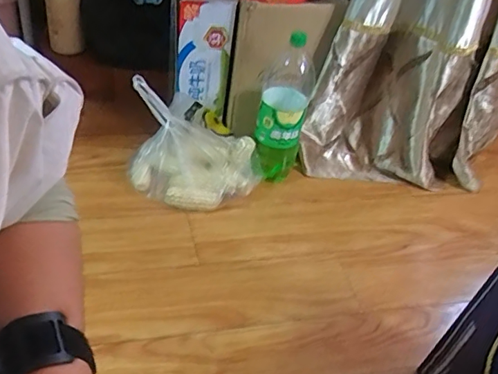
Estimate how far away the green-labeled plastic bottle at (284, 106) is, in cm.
109.0
